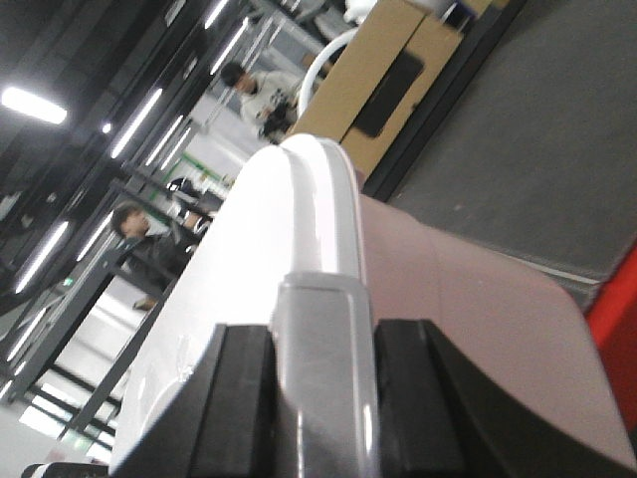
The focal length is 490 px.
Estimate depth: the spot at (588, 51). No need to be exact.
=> It's about 75 cm away.
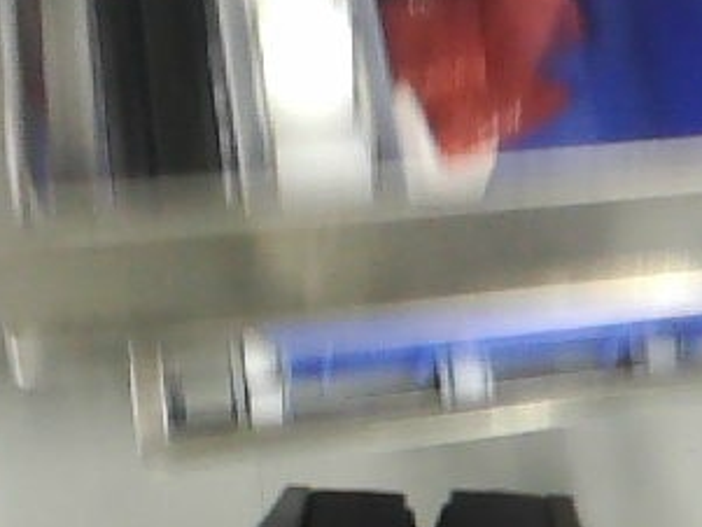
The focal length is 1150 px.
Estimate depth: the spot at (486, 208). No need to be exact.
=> It's about 26 cm away.
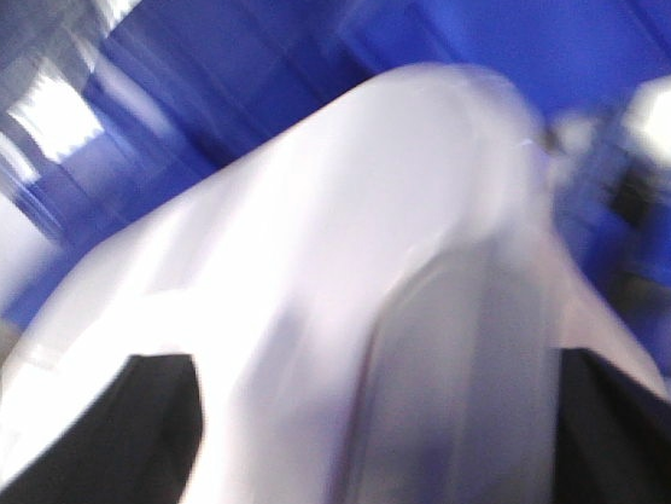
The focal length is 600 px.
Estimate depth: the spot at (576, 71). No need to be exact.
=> It's about 42 cm away.
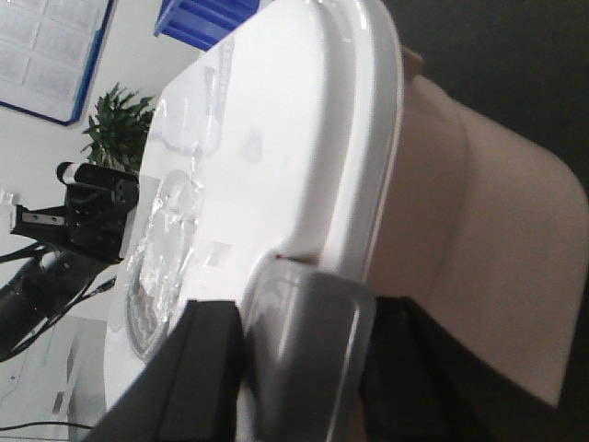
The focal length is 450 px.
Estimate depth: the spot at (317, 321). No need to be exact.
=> It's about 9 cm away.
